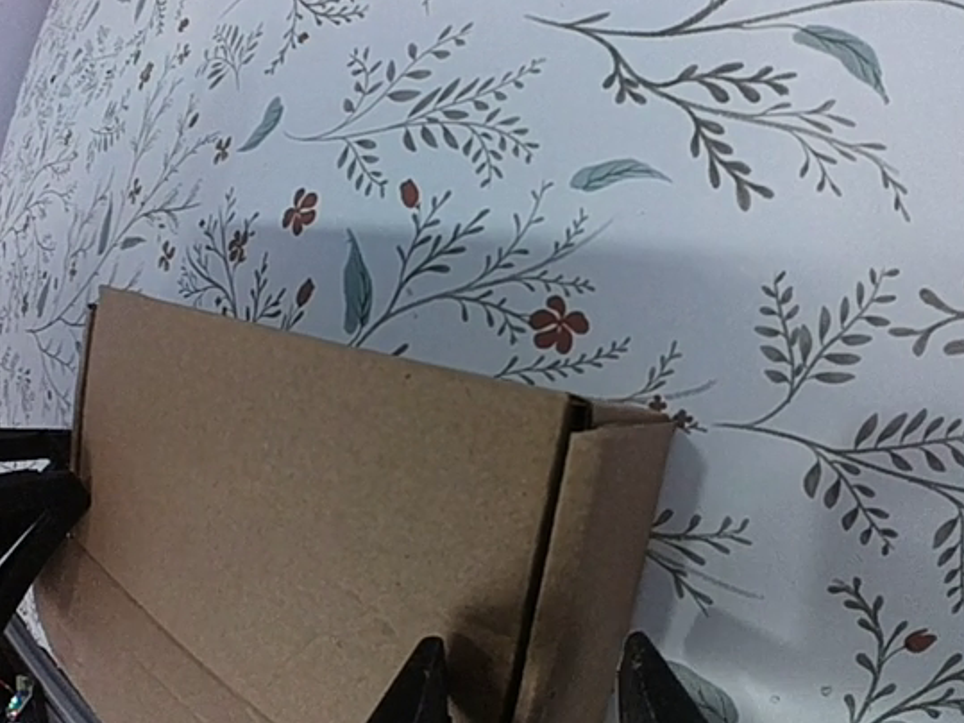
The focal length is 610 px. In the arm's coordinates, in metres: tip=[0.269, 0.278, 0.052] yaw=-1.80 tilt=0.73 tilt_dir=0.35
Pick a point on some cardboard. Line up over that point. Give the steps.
Cardboard: pixel (313, 503)
Going straight down, the gripper lands at: (532, 661)
Error right in the picture ≈ -0.043 m
Error up in the picture ≈ 0.026 m
Picture right, in the arm's axes = (cos(yaw), sin(yaw)) = (cos(-1.80), sin(-1.80)) = (-0.227, -0.974)
Picture up, in the arm's axes = (-sin(yaw), cos(yaw)) = (0.974, -0.227)
Move = error right × picture right + error up × picture up = -0.043 × (-0.227, -0.974) + 0.026 × (0.974, -0.227) = (0.035, 0.036) m
New position = tip + move = (0.269, 0.278) + (0.035, 0.036) = (0.304, 0.314) m
Distance to move = √(0.035² + 0.036²) = 0.050 m
Lined up already (within 0.02 m)? 0.050 ≥ 0.02, so no
